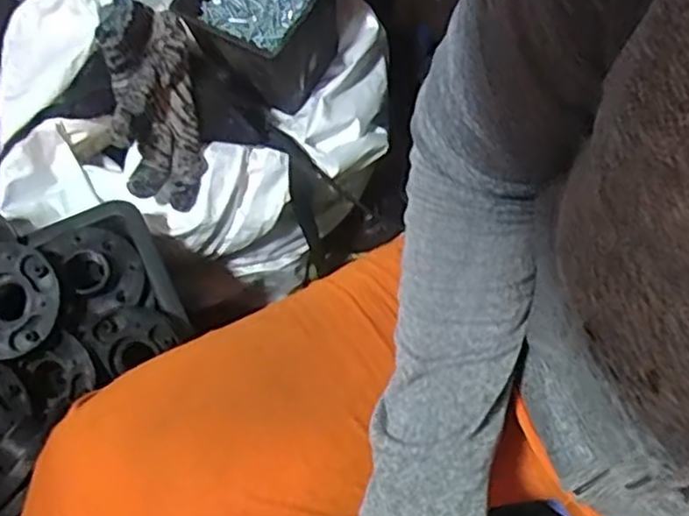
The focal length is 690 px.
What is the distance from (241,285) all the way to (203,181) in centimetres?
17.8

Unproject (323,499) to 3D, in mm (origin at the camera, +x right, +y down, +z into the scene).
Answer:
(-13, 151, 422)

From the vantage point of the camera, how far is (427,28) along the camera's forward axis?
37.45 inches

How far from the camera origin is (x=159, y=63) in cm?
66.2

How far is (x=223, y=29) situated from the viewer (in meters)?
0.716

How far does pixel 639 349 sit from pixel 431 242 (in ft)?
0.513

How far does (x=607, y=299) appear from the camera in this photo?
0.819ft

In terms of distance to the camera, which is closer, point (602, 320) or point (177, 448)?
point (602, 320)

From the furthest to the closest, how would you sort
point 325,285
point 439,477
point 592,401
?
point 325,285 > point 439,477 > point 592,401

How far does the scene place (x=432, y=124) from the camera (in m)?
0.373

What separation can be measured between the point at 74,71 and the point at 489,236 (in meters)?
0.573

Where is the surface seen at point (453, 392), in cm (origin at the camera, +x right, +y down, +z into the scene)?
(6.1, 7.5, 38.2)

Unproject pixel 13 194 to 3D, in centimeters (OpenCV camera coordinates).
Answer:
(-33.2, -6.2, 71.0)

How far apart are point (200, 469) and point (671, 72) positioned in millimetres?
313

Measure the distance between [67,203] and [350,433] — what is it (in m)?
0.471

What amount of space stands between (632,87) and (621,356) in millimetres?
104

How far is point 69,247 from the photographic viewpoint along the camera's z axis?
63.0 centimetres

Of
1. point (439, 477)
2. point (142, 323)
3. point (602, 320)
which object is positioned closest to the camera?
point (602, 320)

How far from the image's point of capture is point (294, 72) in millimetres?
738

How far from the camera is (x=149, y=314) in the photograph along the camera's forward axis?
58.1 cm

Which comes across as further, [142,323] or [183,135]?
[183,135]

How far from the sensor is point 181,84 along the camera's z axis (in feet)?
2.184

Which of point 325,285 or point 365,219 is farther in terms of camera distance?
point 365,219
